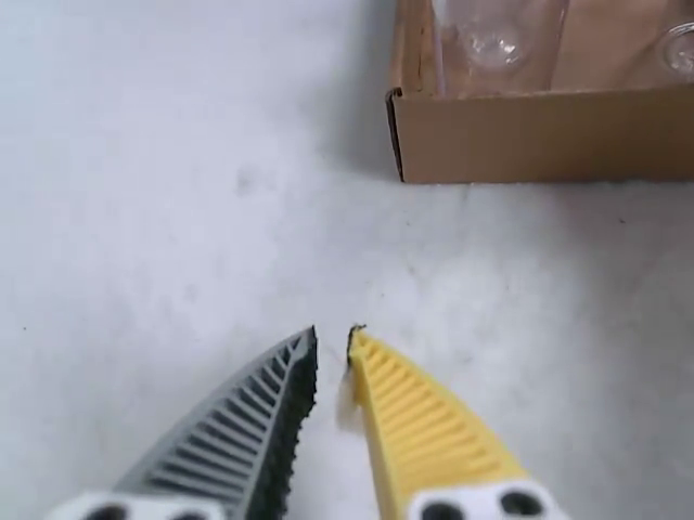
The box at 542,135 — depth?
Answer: 170 mm
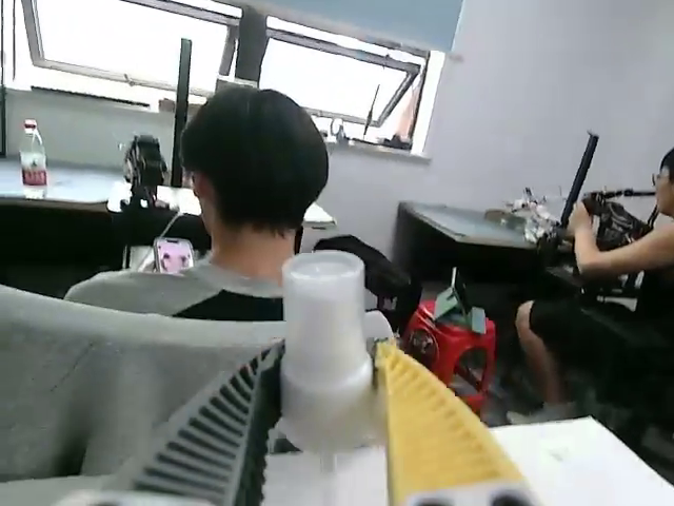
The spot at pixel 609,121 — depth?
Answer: 2634 mm
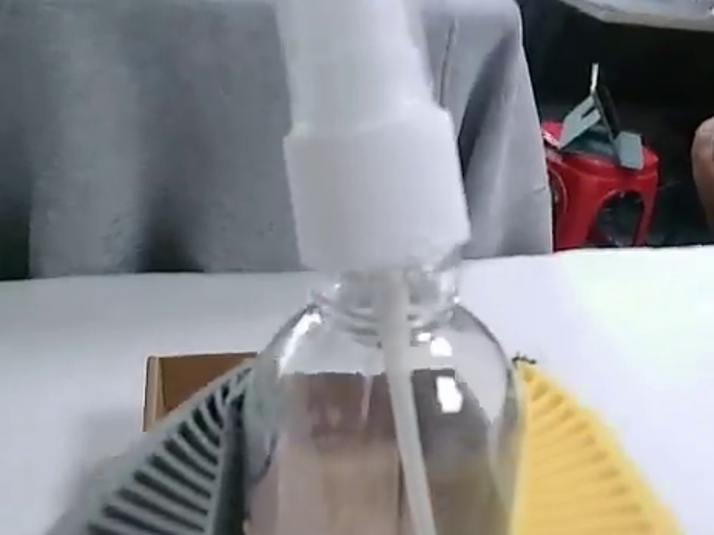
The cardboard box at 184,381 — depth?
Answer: 331 mm
